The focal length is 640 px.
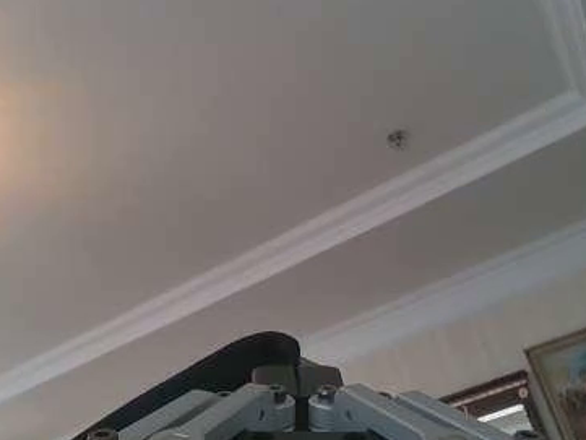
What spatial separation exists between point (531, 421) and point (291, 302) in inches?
50.87

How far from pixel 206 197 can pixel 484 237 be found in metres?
1.422

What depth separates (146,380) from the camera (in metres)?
3.807

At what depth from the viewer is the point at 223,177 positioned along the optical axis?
2.461m

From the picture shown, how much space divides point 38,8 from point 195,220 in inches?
47.16

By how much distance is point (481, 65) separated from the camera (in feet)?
7.410

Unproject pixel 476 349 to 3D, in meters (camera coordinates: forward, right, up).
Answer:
(3.353, 0.954, -0.681)

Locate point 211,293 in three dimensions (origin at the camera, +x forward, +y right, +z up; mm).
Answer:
(3087, -398, -358)

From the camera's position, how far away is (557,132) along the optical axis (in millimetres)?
2531

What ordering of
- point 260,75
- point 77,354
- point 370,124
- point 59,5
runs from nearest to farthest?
1. point 59,5
2. point 260,75
3. point 370,124
4. point 77,354

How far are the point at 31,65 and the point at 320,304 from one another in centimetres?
205.1

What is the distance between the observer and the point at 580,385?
3049 millimetres

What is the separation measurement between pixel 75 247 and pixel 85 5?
125.2 centimetres

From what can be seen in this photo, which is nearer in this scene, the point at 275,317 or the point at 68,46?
the point at 68,46

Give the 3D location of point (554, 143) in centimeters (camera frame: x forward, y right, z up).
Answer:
(257.6, 103.6, 30.2)

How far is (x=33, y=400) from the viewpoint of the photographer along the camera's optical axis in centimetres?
372.4

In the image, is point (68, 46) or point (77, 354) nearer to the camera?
point (68, 46)

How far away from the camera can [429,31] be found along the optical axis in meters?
2.056

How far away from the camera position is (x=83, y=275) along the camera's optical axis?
2845 mm

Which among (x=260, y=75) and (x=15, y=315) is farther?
(x=15, y=315)

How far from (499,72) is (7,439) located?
388.8 centimetres

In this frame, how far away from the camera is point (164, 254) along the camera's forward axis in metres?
2.848

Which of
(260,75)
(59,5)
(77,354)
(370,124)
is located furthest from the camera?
(77,354)
